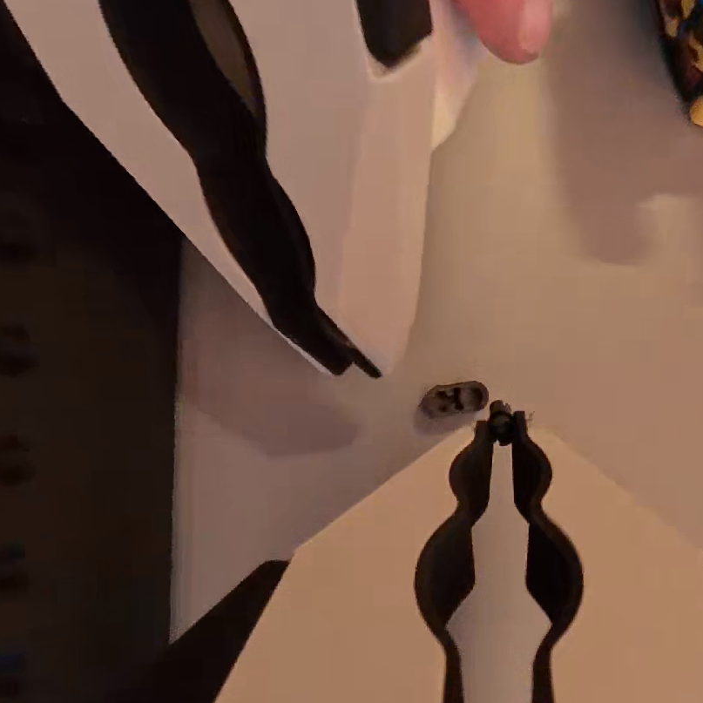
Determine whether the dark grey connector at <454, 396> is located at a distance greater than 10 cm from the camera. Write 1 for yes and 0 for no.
1
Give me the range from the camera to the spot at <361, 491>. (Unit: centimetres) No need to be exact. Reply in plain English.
The camera is 17 cm from the spot at <361, 491>.
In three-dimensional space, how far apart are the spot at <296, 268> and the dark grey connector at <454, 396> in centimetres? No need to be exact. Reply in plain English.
About 5 cm apart.
